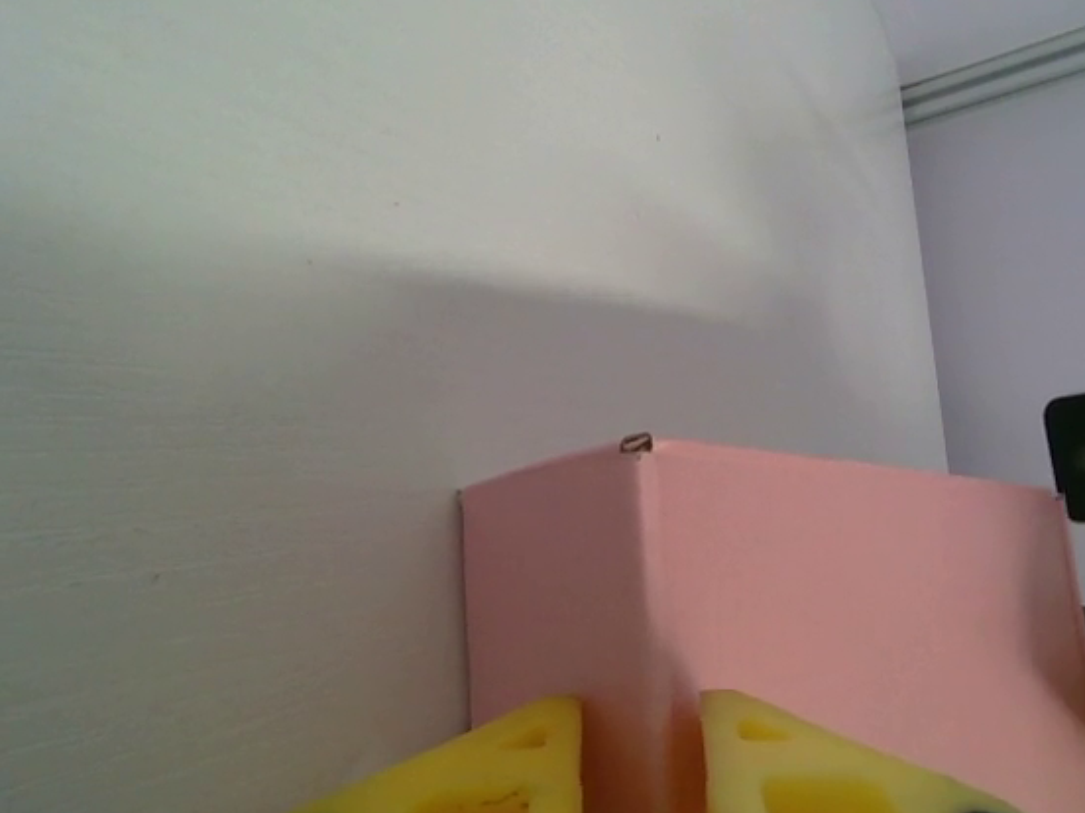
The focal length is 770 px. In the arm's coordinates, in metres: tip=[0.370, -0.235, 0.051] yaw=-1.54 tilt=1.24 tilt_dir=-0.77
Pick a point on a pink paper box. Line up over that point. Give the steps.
Pink paper box: at (895, 605)
Where the gripper would land: (400, 727)
Gap right in the picture ≈ 0.052 m
Gap up in the picture ≈ 0.018 m
Picture right, in the arm's axes = (cos(yaw), sin(yaw)) = (cos(-1.54), sin(-1.54)) = (0.031, -1.000)
Picture up, in the arm's axes = (-sin(yaw), cos(yaw)) = (1.000, 0.031)
Move = gap right × picture right + gap up × picture up = 0.052 × (0.031, -1.000) + 0.018 × (1.000, 0.031) = (0.020, -0.051) m
New position = tip + move = (0.370, -0.235) + (0.020, -0.051) = (0.390, -0.286) m
Distance to move = √(0.020² + (-0.051)²) = 0.055 m
Lined up to begin with (within 0.02 m)? 0.055 ≥ 0.02, so no
